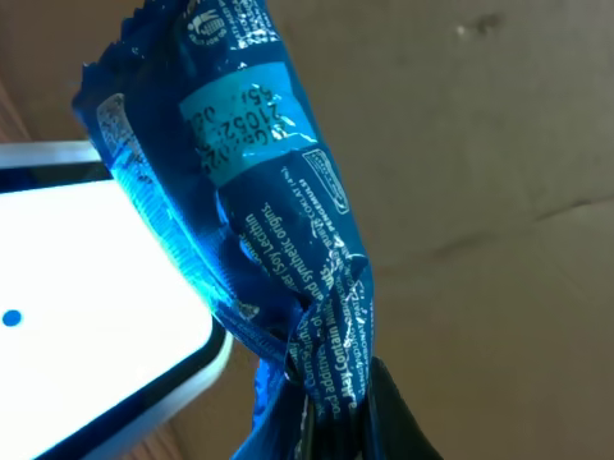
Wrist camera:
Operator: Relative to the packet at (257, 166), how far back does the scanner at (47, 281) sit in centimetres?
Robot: 3.0 cm
